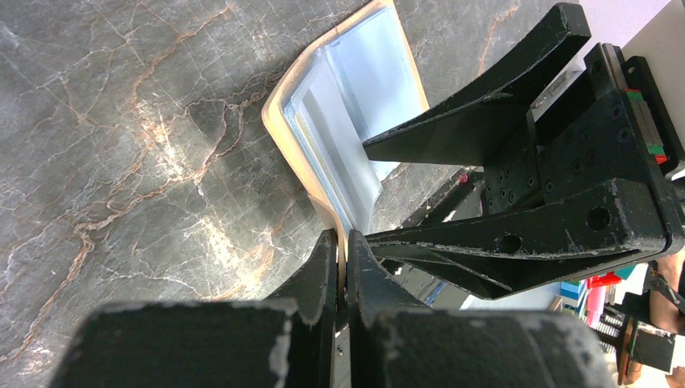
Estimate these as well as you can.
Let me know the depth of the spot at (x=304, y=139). I'd say 15.4 cm.
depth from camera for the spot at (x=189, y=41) Roughly 15.0 cm.
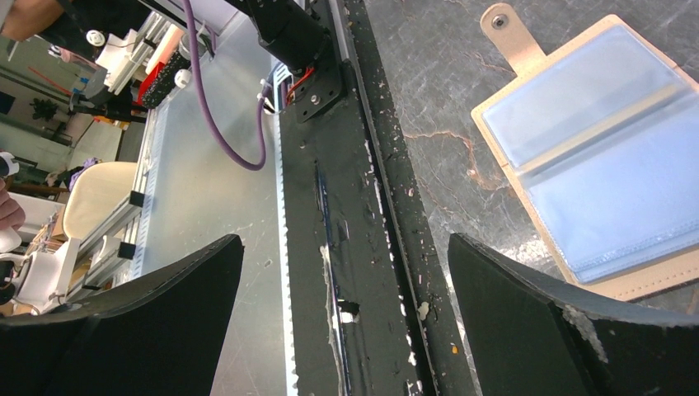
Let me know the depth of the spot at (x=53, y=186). I'd say 487.3 cm.
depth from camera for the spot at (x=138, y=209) Roughly 67.0 cm.
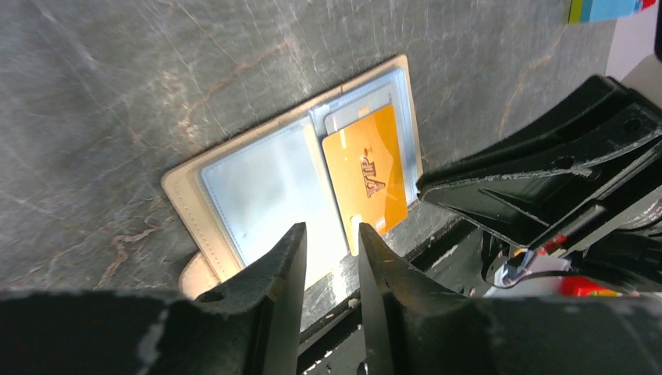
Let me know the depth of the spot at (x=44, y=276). I'd say 12.2 cm.
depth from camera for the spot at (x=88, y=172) Roughly 12.3 cm.
